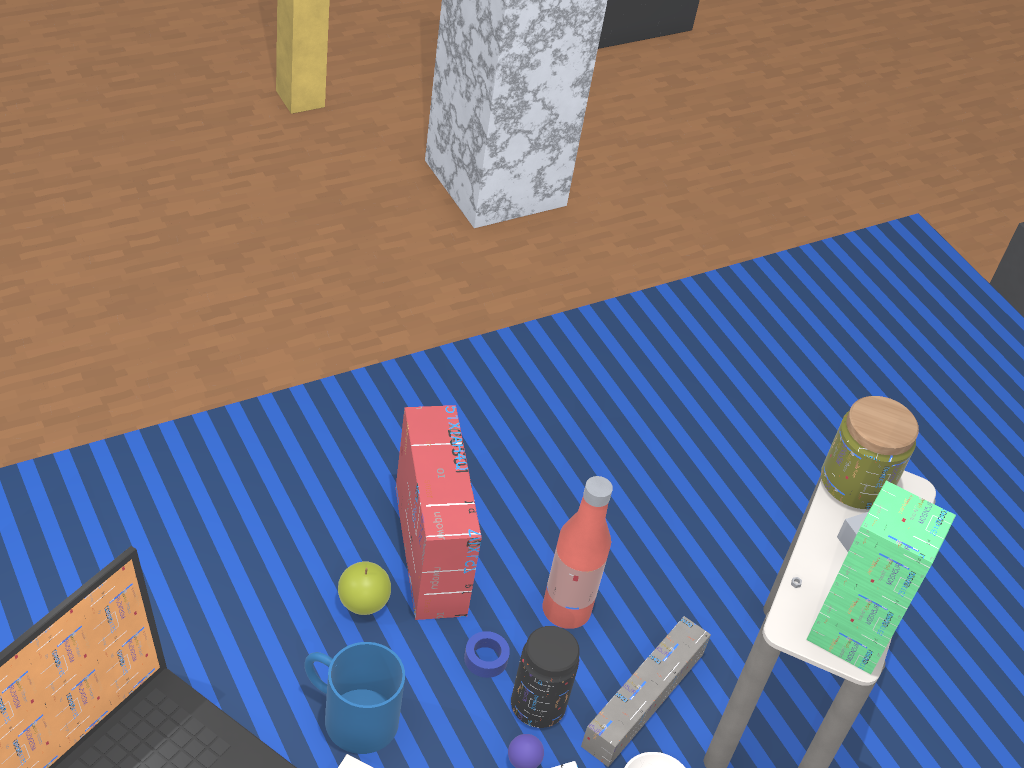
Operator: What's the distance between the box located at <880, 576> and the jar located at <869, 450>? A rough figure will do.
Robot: Approximately 0.2 metres.
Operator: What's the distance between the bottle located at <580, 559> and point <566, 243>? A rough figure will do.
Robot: Approximately 1.7 metres.
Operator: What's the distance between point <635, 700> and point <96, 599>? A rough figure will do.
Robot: Approximately 0.6 metres.
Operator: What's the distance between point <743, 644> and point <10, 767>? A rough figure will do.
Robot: Approximately 0.8 metres.
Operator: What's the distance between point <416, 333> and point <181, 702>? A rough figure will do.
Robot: Approximately 1.5 metres.
